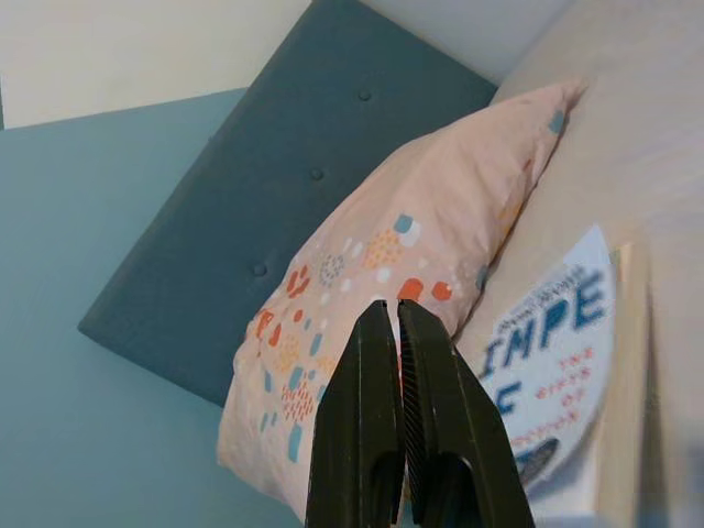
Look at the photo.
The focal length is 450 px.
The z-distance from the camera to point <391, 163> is 690 millimeters.
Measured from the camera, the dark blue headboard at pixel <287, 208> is 842 millimeters away.
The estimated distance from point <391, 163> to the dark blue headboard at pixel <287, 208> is 242 millimeters.
